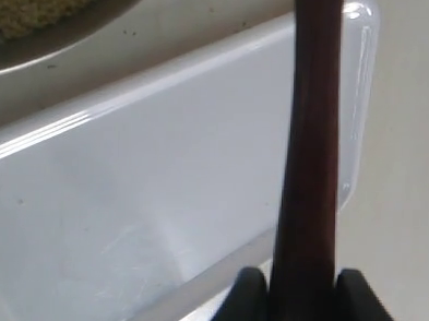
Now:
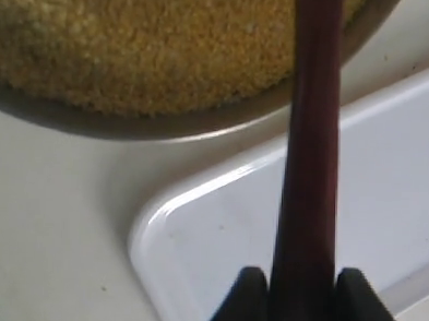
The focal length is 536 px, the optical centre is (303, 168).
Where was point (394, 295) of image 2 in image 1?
[234, 263]
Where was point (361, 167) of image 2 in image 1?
[191, 130]
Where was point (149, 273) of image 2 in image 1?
out of view
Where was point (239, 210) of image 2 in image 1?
[43, 179]
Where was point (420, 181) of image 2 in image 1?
[257, 145]
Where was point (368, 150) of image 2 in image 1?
[197, 111]
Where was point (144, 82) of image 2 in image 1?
out of view
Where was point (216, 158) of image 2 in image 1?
[5, 119]
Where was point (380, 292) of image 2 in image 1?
[219, 260]
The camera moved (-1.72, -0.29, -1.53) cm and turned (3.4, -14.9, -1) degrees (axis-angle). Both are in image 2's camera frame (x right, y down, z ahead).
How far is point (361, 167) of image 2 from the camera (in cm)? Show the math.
Same point in image 1: (191, 130)
Lens distortion: small
With the camera's turn undone = (191, 130) rotated by (-3.4, 14.9, 1) degrees = (333, 162)
Shift in x = 333 - 361 = -28 px
Pixels from centre = 333 - 303 = 30 px
Depth = (focal length * move right - pixels from centre * move ahead) / shift = (536 * (-1.72) - 30 * (-1.53)) / (-28) = (-921.92 - (-45.9)) / (-28) = -876.02 / (-28) = 31.3 cm
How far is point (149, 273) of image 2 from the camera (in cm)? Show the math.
Same point in image 1: out of view, so can't triangulate
Depth ~ 26.5 cm
